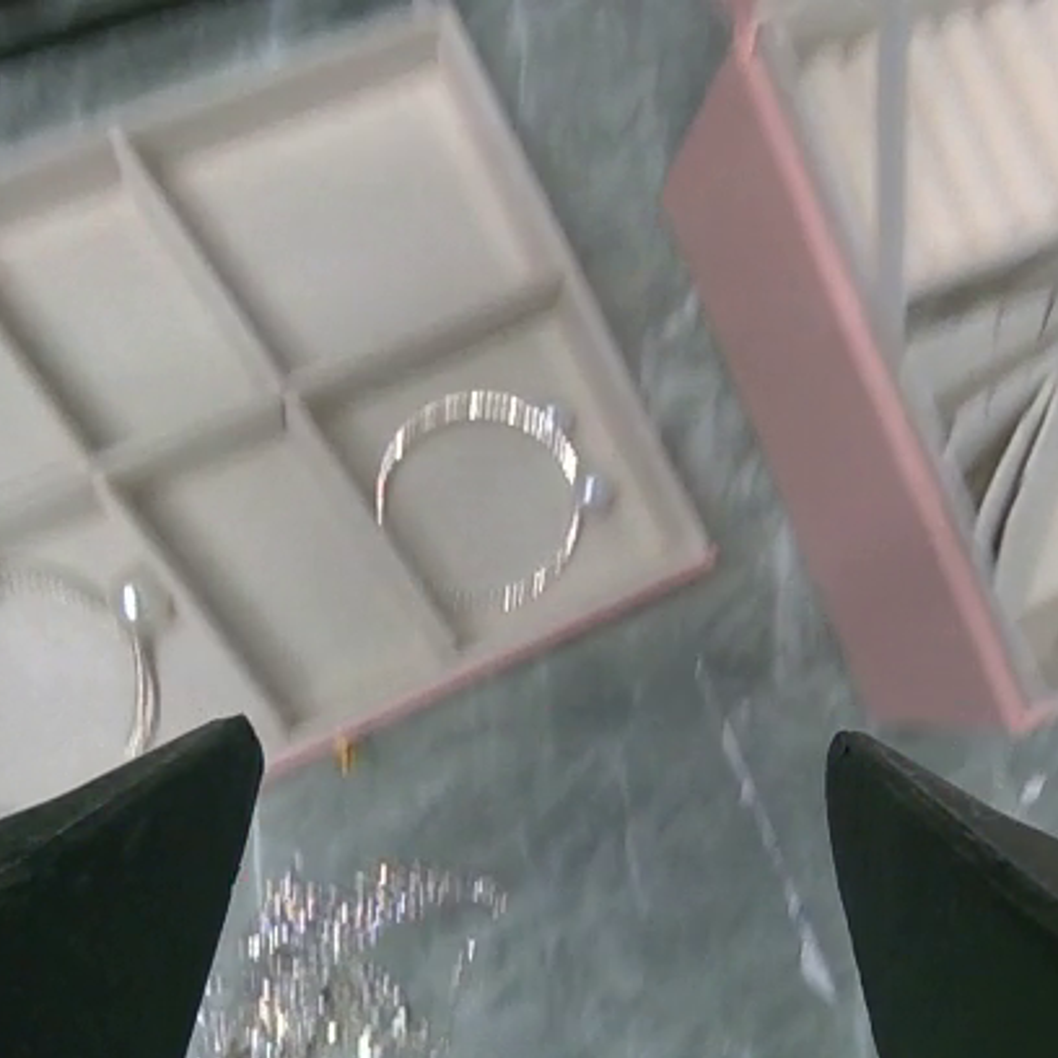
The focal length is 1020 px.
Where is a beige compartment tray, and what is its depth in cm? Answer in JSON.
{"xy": [99, 361], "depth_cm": 27.1}
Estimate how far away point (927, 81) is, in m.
0.24
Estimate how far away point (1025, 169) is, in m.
0.24
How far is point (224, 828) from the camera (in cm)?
13.8
